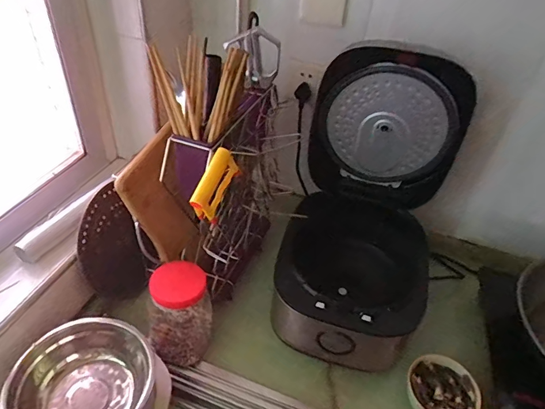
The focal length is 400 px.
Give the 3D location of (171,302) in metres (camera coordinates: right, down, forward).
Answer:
(-0.153, 0.149, 0.607)

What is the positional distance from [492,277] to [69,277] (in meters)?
0.86

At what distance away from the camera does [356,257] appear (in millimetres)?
841

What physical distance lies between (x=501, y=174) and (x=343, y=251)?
34.9 cm

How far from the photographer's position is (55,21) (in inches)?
24.96

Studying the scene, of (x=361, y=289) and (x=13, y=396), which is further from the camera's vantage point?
(x=361, y=289)

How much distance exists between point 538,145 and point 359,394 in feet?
1.79

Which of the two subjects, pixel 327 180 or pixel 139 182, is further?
pixel 327 180

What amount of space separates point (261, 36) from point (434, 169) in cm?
42.7

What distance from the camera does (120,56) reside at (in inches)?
30.07

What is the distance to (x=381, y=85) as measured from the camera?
689 millimetres

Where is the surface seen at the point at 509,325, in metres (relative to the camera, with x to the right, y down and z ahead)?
(0.514, 0.262, 0.867)

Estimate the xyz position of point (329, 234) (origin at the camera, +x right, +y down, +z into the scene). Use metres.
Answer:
(0.119, 0.062, 0.841)

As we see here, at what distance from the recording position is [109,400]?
60.7 centimetres

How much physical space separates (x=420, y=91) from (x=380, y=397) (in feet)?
1.72

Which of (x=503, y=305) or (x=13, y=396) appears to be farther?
(x=503, y=305)

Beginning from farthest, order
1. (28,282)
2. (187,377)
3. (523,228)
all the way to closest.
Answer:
(523,228) > (187,377) > (28,282)

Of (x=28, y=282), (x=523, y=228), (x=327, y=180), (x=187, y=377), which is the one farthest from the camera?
(x=523, y=228)

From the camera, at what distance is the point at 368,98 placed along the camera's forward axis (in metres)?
0.71

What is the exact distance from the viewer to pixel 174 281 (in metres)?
0.63

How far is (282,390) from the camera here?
0.69 m

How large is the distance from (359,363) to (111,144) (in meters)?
0.64

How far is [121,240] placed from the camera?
29.56 inches
